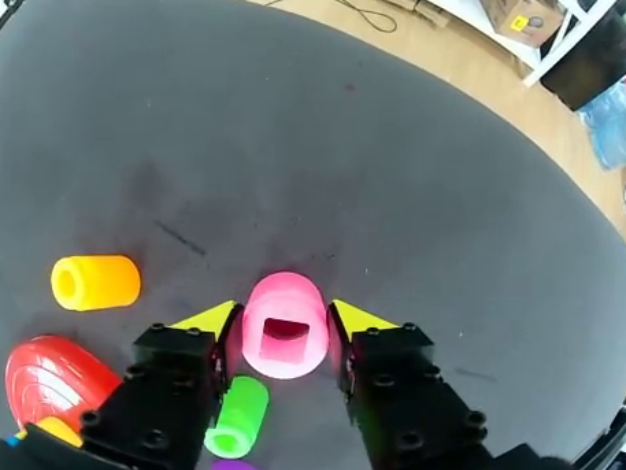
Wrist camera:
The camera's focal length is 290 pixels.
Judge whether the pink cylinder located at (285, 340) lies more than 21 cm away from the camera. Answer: no
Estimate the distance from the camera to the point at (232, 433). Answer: approximately 10.0 cm
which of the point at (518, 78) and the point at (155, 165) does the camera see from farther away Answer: the point at (518, 78)
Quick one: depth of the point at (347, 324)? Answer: approximately 9.9 cm
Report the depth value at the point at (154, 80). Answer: approximately 16.5 cm
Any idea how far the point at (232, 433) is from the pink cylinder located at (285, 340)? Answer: approximately 5.3 cm
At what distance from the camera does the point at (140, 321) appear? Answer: approximately 15.1 cm
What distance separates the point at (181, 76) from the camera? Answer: approximately 16.6 cm
